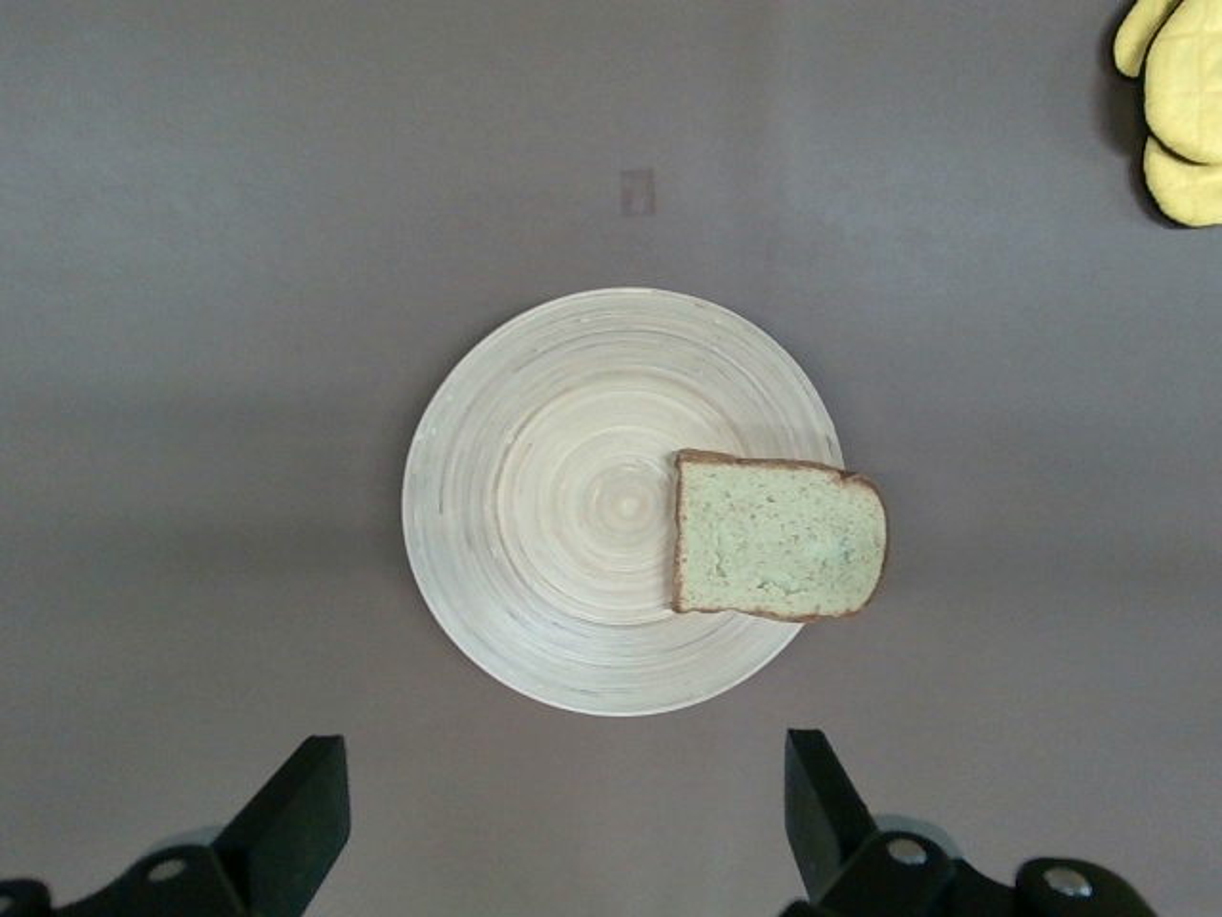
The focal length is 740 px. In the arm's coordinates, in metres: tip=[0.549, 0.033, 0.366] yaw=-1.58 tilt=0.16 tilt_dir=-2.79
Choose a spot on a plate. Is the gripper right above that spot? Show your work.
Plate: pixel (548, 438)
Going straight down, the gripper lands at: (572, 437)
Error right in the picture ≈ -0.016 m
Error up in the picture ≈ 0.000 m
Picture right, in the arm's axes = (cos(yaw), sin(yaw)) = (cos(-1.58), sin(-1.58)) = (-0.009, -1.000)
Picture up, in the arm's axes = (-sin(yaw), cos(yaw)) = (1.000, -0.009)
Move = error right · picture right + error up · picture up = -0.016 · (-0.009, -1.000) + 0.000 · (1.000, -0.009) = (0.000, 0.016) m
Goal = tip + move = (0.549, 0.033) + (0.000, 0.016) = (0.549, 0.049) m
Distance to move = √(0.000² + 0.016²) = 0.016 m
Lined up (within 0.02 m)? 0.016 < 0.02, so yes
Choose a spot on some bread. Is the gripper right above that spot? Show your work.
Bread: pixel (783, 539)
Going straight down, the gripper lands at: (572, 437)
Error right in the picture ≈ 0.139 m
Error up in the picture ≈ -0.068 m
Picture right, in the arm's axes = (cos(yaw), sin(yaw)) = (cos(-1.58), sin(-1.58)) = (-0.009, -1.000)
Picture up, in the arm's axes = (-sin(yaw), cos(yaw)) = (1.000, -0.009)
Move = error right · picture right + error up · picture up = 0.139 · (-0.009, -1.000) + (-0.068) · (1.000, -0.009) = (-0.069, -0.138) m
Goal = tip + move = (0.549, 0.033) + (-0.069, -0.138) = (0.480, -0.105) m
Distance to move = √((-0.069)² + (-0.138)²) = 0.154 m
Lined up (within 0.02 m)? 0.154 ≥ 0.02, so no
